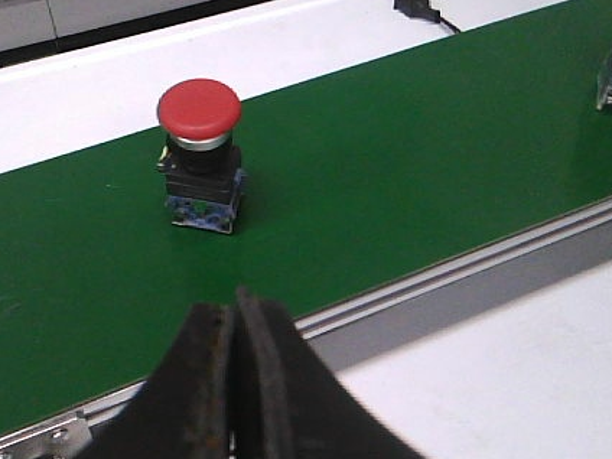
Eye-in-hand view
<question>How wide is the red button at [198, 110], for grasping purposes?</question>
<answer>The red button at [198, 110]: about 1.4 inches.</answer>
